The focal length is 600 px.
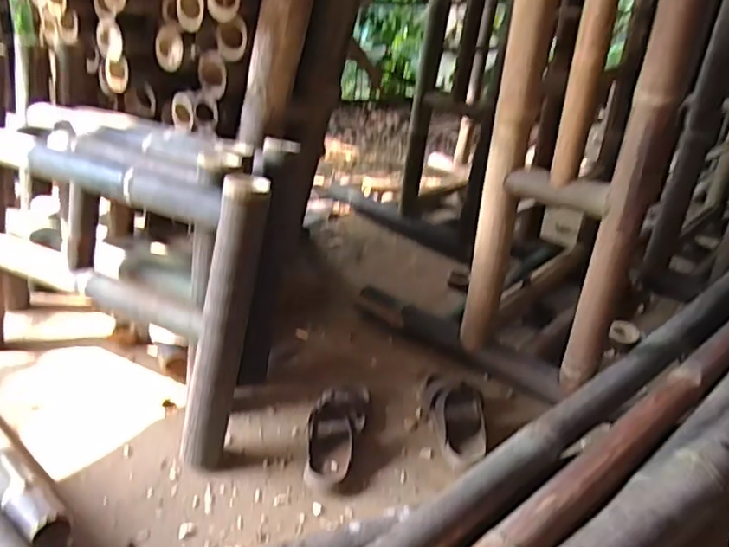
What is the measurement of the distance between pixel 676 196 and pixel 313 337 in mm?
1037

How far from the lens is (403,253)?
1.773 meters

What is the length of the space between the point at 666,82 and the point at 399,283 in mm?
847

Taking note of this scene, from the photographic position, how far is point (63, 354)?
1.255m

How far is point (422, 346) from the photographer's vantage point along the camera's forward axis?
1.399 m

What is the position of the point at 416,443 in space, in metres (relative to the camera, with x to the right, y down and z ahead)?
(0.097, 0.316, 1.117)

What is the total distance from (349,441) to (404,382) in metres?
0.268

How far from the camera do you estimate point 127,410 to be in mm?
1220

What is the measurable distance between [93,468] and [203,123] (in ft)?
2.298

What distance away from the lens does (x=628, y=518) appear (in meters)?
0.572

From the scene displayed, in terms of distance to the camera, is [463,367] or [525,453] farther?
[463,367]

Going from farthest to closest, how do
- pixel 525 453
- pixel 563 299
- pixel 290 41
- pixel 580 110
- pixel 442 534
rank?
pixel 563 299
pixel 290 41
pixel 580 110
pixel 525 453
pixel 442 534

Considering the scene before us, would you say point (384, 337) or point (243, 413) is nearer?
point (243, 413)

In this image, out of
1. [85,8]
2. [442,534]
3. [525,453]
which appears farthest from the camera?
[85,8]

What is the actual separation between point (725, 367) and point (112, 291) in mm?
1171

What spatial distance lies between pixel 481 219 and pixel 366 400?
1.401ft

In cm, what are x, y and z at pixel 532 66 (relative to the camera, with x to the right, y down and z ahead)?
(30.0, -37.2, 107.8)

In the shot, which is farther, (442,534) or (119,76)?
(119,76)

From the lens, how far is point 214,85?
3.984 feet

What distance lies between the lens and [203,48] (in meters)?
1.214

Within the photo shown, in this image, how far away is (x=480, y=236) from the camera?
122.4 centimetres

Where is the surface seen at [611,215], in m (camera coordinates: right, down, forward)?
(0.429, -0.101, 1.044)

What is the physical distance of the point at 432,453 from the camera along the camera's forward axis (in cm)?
109.4
